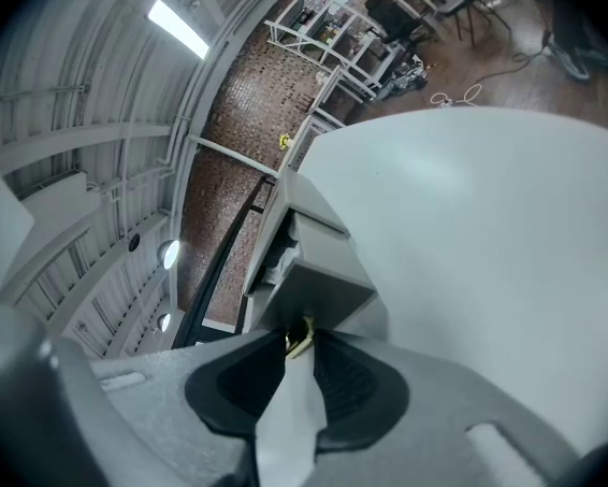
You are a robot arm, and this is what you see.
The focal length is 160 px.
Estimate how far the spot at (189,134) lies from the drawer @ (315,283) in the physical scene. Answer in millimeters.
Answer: 3174 mm
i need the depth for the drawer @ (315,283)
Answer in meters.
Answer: 0.082 m
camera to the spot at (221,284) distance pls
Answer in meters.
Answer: 3.699 m
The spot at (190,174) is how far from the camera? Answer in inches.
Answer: 93.9 in
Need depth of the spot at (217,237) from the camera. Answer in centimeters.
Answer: 308.3 cm
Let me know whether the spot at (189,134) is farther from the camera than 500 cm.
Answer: nope
